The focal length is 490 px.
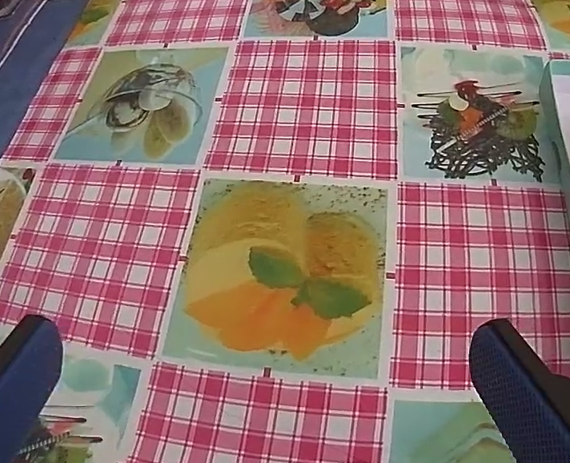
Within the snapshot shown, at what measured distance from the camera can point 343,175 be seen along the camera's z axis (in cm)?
29.7

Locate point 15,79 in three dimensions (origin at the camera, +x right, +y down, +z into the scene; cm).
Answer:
(-24.4, -13.2, 38.1)

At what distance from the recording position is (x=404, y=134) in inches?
12.15

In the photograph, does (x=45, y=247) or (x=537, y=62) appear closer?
(x=45, y=247)

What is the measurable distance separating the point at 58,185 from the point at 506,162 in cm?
30.1

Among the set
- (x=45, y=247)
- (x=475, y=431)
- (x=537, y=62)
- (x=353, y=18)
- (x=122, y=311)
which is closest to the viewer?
(x=475, y=431)

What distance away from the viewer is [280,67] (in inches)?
13.65

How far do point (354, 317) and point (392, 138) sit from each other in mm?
122

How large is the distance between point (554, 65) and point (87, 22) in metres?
0.400

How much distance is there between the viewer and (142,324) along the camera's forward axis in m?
0.263

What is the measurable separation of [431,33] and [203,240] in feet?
0.756

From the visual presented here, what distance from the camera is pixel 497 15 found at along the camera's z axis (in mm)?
345

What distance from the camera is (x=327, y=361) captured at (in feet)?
0.802

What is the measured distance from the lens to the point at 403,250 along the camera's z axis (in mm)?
270

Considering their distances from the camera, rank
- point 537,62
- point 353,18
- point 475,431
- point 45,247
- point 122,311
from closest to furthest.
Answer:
point 475,431 < point 122,311 < point 45,247 < point 537,62 < point 353,18

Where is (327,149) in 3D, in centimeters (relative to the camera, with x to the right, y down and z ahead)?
(2.7, -5.2, 30.9)

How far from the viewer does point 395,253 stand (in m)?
0.270

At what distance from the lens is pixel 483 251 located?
10.39 inches

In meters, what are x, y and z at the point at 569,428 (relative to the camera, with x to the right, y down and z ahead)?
(0.048, 0.034, 0.068)

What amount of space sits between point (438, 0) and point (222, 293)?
0.291 m

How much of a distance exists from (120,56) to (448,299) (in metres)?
0.313

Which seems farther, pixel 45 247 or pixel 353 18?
pixel 353 18

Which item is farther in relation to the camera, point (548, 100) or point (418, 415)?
point (548, 100)
